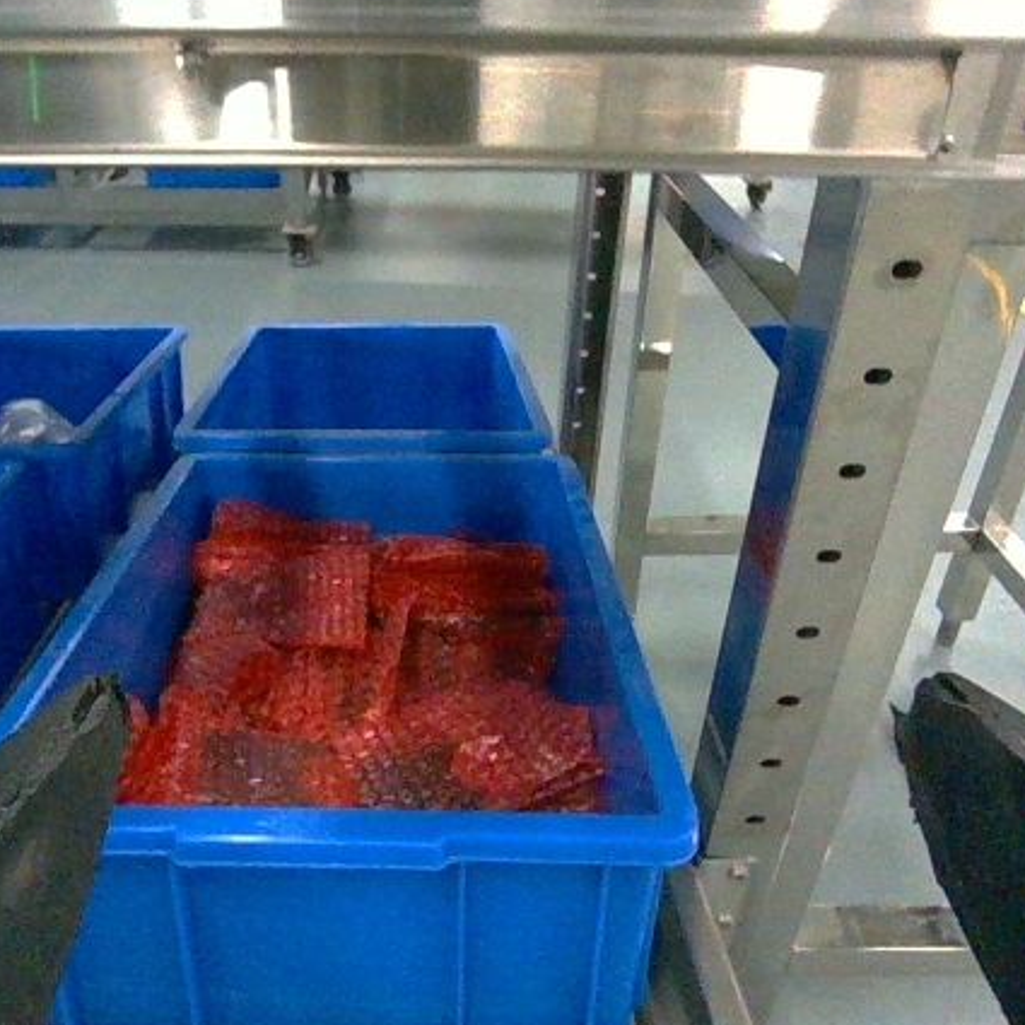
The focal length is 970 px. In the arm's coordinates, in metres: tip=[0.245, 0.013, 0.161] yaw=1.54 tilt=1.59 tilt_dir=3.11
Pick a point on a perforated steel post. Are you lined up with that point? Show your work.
Perforated steel post: at (813, 563)
Going straight down, the gripper lands: below the image
Error right in the image ≈ 0.183 m
Error up in the image ≈ 0.327 m
Image right, in the arm's axes = (cos(yaw), sin(yaw)) = (cos(1.54), sin(1.54)) = (0.031, 1.000)
Image up, in the arm's axes = (-sin(yaw), cos(yaw)) = (-1.000, 0.031)
Move = error right × image right + error up × image up = 0.183 × (0.031, 1.000) + 0.327 × (-1.000, 0.031) = (-0.321, 0.193) m
Target = tip + move = (0.245, 0.013) + (-0.321, 0.193) = (-0.076, 0.206) m
Distance to move = √((-0.321)² + 0.193²) = 0.375 m
Lined up (within 0.02 m)? 0.375 ≥ 0.02, so no
